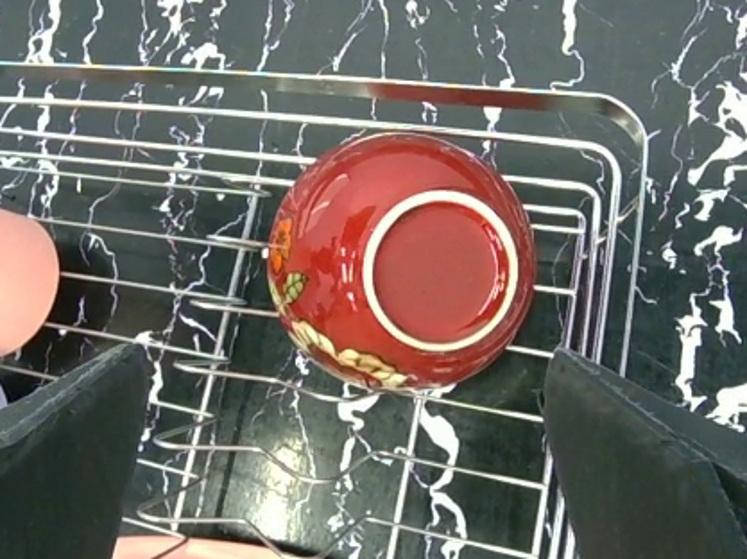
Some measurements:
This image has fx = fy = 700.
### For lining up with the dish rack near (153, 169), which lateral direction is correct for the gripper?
left

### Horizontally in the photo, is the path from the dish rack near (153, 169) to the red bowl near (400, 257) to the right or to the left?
right

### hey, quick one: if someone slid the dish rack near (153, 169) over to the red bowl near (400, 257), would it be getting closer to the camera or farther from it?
closer

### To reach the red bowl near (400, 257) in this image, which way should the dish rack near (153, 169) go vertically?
down

